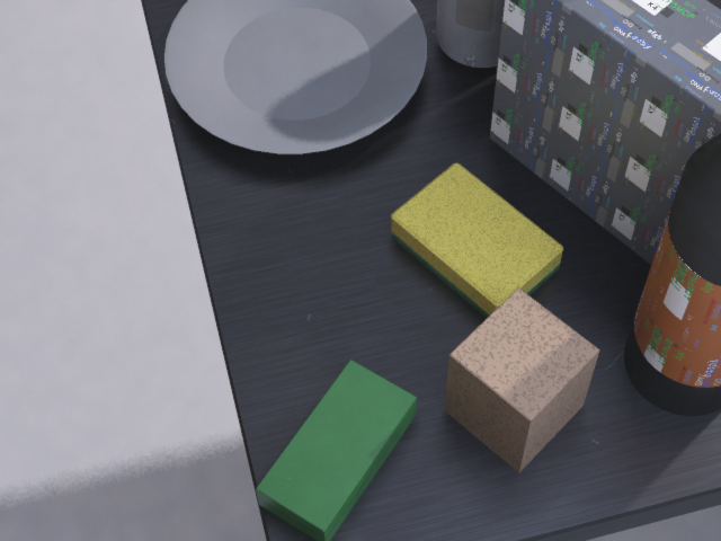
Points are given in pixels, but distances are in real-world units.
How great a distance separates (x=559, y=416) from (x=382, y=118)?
0.256 metres

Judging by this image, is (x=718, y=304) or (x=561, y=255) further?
(x=561, y=255)

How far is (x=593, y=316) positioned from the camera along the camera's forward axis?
0.820m

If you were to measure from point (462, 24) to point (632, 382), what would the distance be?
28.0 cm

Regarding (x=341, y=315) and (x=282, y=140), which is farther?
(x=282, y=140)

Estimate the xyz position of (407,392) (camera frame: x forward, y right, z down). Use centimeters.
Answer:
(76.6, 2.8, 7.4)

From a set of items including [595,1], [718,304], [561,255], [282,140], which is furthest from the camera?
[282,140]

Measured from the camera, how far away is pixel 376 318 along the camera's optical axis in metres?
0.822

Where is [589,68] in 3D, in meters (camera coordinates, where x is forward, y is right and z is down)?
(0.756, 0.137, -0.121)

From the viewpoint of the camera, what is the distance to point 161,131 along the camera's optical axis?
178.3 cm

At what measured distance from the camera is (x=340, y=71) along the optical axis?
92.7cm

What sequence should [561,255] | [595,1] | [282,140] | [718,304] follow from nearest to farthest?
[718,304], [595,1], [561,255], [282,140]

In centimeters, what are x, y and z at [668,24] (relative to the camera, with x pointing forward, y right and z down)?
(72.7, 17.7, -14.1)

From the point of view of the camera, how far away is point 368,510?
0.754 meters

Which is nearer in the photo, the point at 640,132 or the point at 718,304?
the point at 718,304

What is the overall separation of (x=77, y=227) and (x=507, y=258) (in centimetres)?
100.7

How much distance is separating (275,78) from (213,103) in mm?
52

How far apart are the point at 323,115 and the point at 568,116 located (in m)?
0.188

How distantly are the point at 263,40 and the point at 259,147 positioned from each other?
11.2 centimetres

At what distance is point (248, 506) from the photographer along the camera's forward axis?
1.488m

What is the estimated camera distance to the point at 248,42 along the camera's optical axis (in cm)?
94.4

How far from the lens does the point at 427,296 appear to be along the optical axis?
32.68 inches

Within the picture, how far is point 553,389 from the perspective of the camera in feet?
2.329
